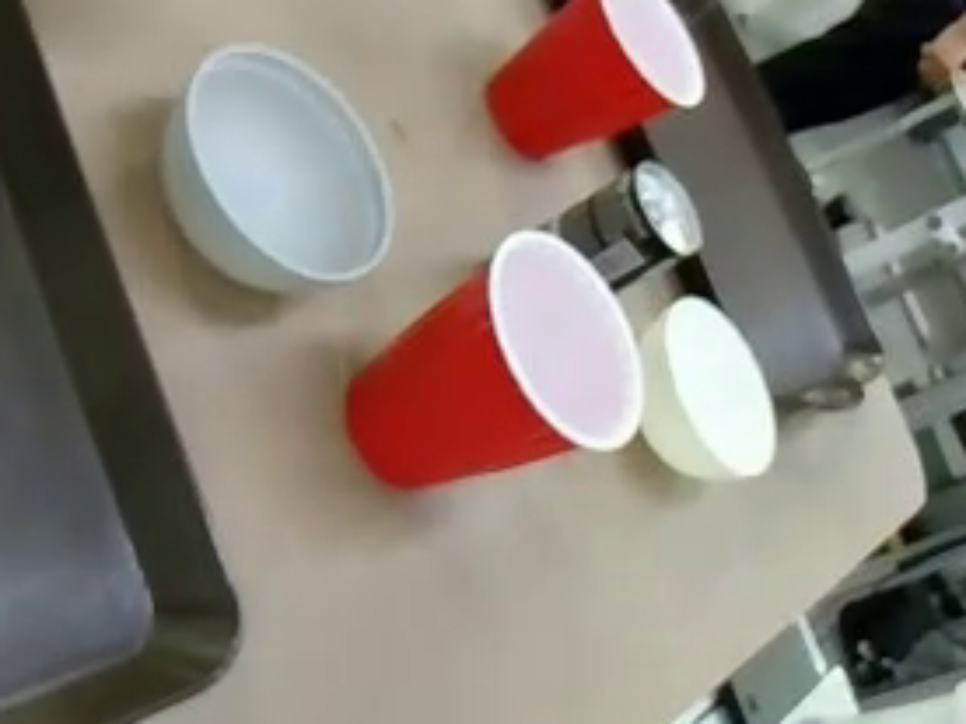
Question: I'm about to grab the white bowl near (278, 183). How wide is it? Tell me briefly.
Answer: A grasp on the white bowl near (278, 183) requires a jaw opening of about 109 mm.

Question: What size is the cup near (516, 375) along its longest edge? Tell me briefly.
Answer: The estimated length of the cup near (516, 375) is 123 mm.

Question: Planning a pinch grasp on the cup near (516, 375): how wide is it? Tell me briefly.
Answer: The physical width of the cup near (516, 375) comes out to 79 mm.

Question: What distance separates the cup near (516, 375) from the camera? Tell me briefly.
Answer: The camera sees the cup near (516, 375) at a depth of 480 mm.

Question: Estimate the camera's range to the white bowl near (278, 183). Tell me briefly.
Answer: Along the camera's viewing axis, the white bowl near (278, 183) is 572 mm out.

